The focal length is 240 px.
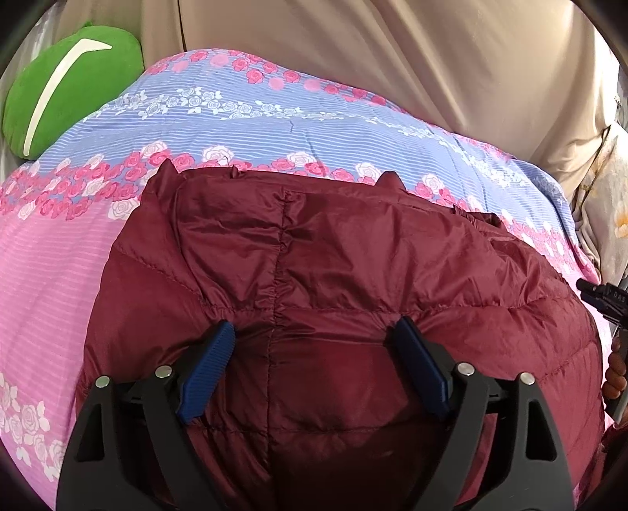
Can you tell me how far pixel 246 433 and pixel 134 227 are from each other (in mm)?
117

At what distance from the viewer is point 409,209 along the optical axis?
0.15 meters

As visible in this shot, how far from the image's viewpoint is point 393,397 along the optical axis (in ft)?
0.28

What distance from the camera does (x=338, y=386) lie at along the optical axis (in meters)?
0.09

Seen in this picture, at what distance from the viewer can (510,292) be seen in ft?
0.46

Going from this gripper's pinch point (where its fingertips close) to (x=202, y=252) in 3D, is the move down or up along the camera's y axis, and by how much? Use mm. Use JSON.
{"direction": "up", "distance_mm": 37}

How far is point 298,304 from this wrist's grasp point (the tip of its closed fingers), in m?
0.02

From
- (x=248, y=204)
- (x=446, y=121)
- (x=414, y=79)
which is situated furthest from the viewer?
(x=446, y=121)

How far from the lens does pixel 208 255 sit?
114 mm

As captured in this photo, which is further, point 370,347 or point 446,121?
point 446,121

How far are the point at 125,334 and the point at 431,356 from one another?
4.99 inches

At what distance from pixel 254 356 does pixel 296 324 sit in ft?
0.08

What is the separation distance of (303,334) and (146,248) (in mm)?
91

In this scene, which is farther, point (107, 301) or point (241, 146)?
point (241, 146)

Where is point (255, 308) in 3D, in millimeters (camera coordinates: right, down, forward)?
(-27, 24, 110)

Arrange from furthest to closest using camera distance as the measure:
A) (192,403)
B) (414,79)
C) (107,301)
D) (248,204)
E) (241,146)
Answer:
(414,79)
(241,146)
(248,204)
(107,301)
(192,403)

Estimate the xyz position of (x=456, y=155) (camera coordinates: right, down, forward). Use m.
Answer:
(0.280, -0.199, 0.383)

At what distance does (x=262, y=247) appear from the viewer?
123 mm

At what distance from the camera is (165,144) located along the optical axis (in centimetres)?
23.8

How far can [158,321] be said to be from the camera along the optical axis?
0.296ft

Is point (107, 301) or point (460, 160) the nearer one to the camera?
point (107, 301)

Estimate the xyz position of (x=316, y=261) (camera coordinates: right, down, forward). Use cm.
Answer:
(0.2, 0.2, 12.0)

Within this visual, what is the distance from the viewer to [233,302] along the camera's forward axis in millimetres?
111

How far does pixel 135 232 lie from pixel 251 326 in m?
0.08

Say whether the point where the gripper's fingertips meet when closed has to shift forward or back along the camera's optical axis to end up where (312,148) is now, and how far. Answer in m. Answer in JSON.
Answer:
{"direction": "forward", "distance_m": 0.170}

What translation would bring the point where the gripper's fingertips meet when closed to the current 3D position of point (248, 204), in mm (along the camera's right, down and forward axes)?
(-36, -65, 1)
